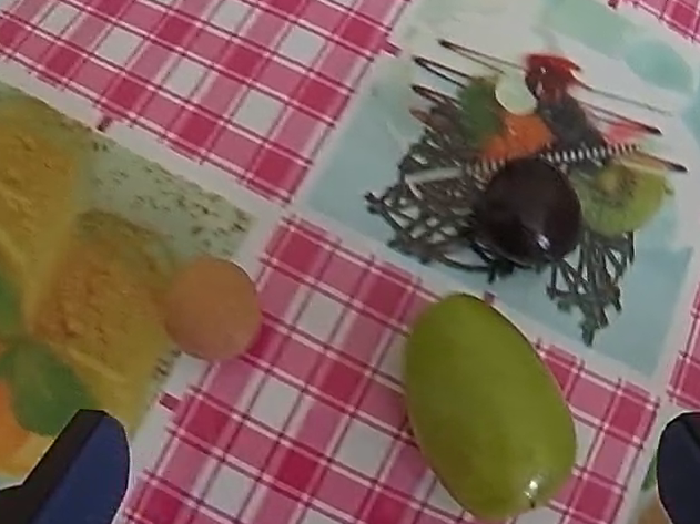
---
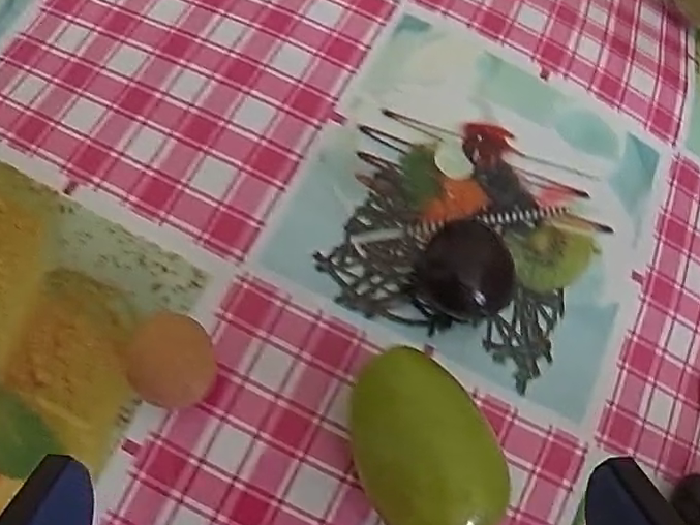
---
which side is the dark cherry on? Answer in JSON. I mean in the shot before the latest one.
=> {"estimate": "right"}
